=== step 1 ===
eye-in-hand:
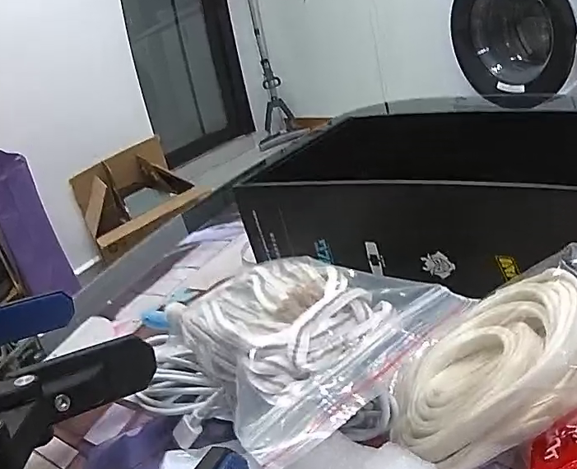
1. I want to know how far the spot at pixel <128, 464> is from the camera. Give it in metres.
Approximately 0.211m
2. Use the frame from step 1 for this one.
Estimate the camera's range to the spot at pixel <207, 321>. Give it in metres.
Approximately 0.189m
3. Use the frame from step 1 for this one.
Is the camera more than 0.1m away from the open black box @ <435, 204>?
Yep
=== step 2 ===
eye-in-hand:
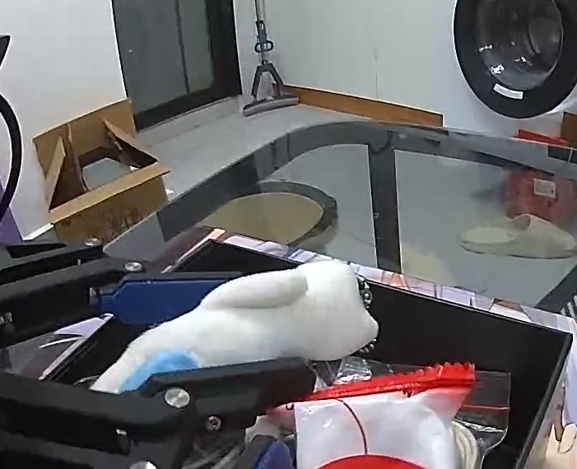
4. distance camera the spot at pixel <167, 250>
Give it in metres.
Approximately 0.414m
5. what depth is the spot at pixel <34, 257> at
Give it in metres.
Approximately 0.181m
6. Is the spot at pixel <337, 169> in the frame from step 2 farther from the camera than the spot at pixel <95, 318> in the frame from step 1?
Yep
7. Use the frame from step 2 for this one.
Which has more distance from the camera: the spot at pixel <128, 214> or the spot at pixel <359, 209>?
The spot at pixel <128, 214>
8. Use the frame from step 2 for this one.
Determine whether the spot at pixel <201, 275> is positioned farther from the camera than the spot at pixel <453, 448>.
Yep
